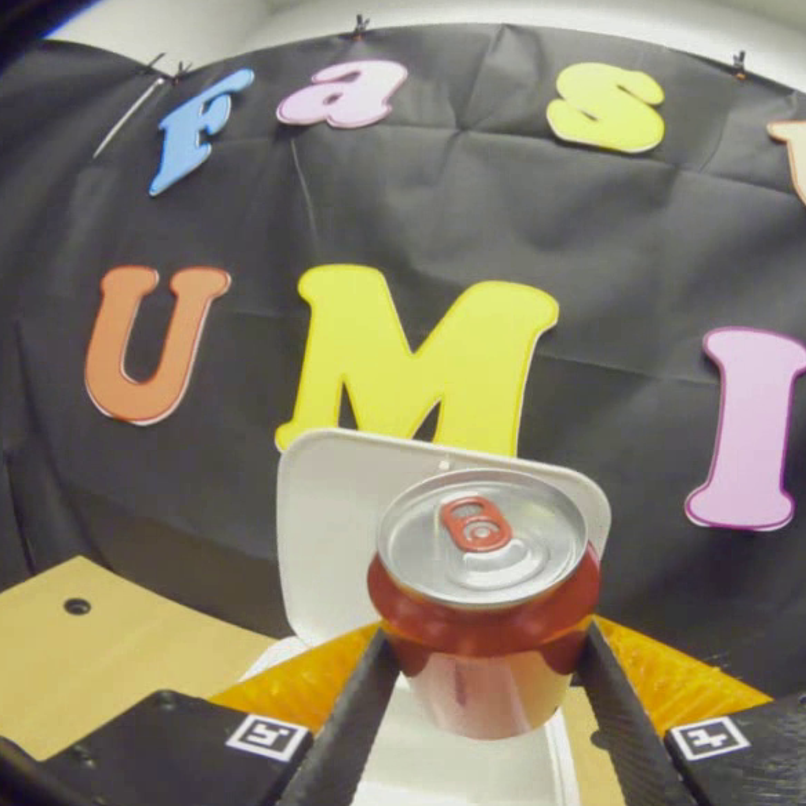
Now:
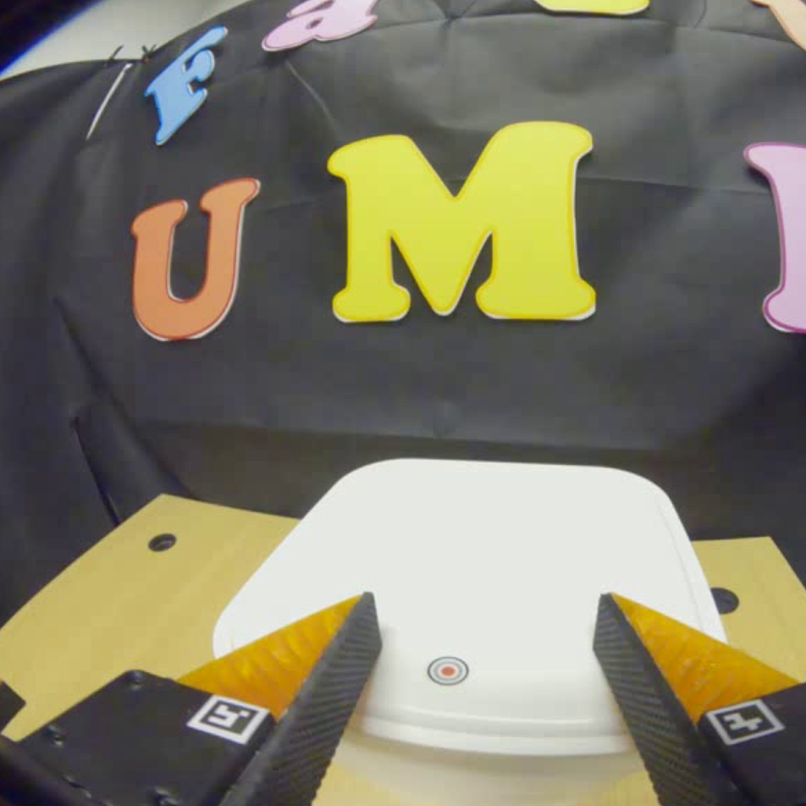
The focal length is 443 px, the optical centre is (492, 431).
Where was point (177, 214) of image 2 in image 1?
[146, 284]
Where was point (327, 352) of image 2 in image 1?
[262, 479]
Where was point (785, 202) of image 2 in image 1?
[731, 396]
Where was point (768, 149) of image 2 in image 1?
[727, 336]
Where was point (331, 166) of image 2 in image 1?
[301, 286]
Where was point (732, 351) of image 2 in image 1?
[648, 539]
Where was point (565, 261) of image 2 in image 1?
[505, 443]
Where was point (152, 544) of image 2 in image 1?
[67, 605]
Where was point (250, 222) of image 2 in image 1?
[212, 321]
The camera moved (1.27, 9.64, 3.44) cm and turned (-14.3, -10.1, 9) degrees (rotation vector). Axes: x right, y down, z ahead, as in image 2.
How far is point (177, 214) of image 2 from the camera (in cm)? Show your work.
Same point in image 1: (146, 284)
Lens distortion: too large to triangulate
Depth ~ 52.2 cm
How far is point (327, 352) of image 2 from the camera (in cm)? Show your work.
Same point in image 1: (262, 479)
Lens distortion: too large to triangulate
Depth ~ 58.3 cm
